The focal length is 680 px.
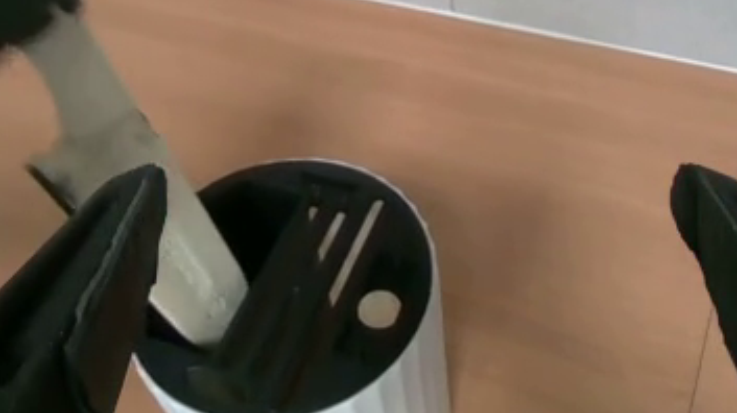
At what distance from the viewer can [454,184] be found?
60.8 centimetres

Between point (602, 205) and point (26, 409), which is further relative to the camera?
point (602, 205)

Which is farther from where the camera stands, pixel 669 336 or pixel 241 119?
pixel 241 119

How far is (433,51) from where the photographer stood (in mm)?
736

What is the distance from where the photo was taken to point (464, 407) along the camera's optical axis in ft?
1.570

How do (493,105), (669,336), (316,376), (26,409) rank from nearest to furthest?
(26,409) → (316,376) → (669,336) → (493,105)

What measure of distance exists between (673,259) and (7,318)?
53.1 cm

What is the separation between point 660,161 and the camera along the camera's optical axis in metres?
0.600

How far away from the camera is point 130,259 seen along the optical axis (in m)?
0.109

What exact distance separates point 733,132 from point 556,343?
27.9 cm

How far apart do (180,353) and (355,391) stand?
0.083m

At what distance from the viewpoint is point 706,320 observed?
0.499 metres

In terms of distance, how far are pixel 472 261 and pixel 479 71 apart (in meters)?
0.241

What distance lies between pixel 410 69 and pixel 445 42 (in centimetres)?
5.9

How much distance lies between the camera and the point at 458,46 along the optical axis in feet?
2.413

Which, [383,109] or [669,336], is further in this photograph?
[383,109]

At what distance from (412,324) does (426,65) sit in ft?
1.517

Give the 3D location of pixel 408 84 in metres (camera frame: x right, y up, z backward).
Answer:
(0.041, 0.127, -0.705)

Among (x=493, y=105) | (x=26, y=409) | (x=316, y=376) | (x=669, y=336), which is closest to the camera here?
(x=26, y=409)

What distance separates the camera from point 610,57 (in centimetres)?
69.3

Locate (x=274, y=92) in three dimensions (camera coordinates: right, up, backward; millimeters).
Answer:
(-99, 122, -725)

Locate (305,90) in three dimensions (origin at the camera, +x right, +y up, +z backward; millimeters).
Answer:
(-66, 123, -721)

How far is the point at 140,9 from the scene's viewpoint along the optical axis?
0.868 meters
